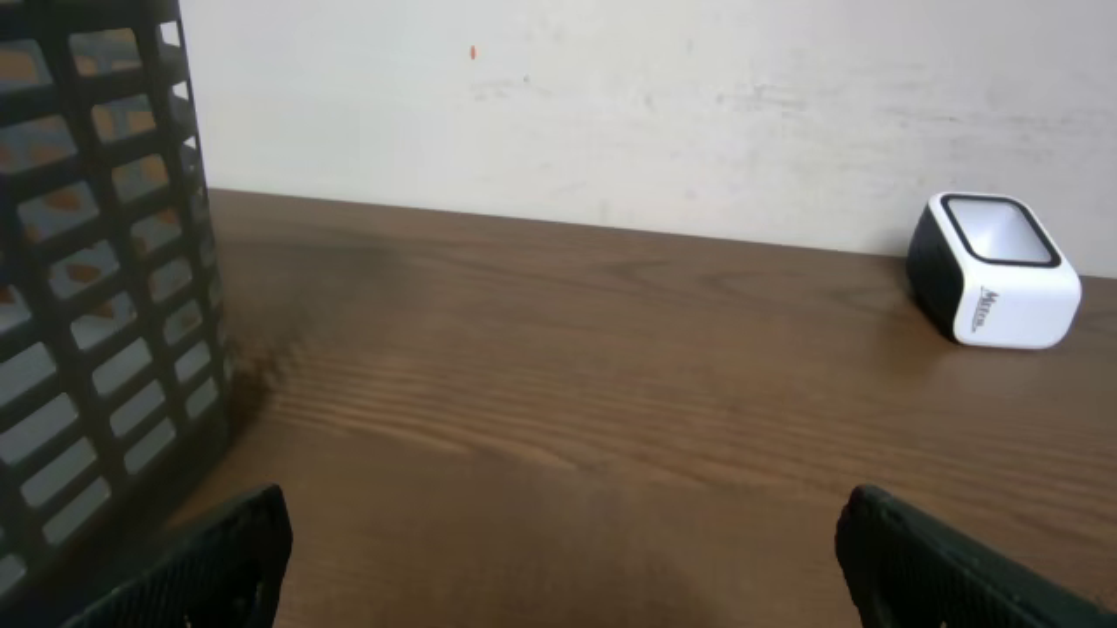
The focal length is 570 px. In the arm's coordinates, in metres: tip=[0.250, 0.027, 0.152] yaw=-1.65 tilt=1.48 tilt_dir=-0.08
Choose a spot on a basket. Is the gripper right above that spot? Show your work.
Basket: pixel (96, 262)
Going straight down, the gripper lands: below the image
Error right in the image ≈ -0.169 m
Error up in the image ≈ 0.120 m
Image right, in the arm's axes = (cos(yaw), sin(yaw)) = (cos(-1.65), sin(-1.65)) = (-0.079, -0.997)
Image up, in the arm's axes = (-sin(yaw), cos(yaw)) = (0.997, -0.079)
Move = error right * image right + error up * image up = -0.169 * (-0.079, -0.997) + 0.120 * (0.997, -0.079) = (0.133, 0.159) m
New position = tip + move = (0.250, 0.027) + (0.133, 0.159) = (0.383, 0.186) m
Distance to move = sqrt(0.133^2 + 0.159^2) = 0.207 m
Lined up (within 0.02 m)? 0.207 >= 0.02, so no
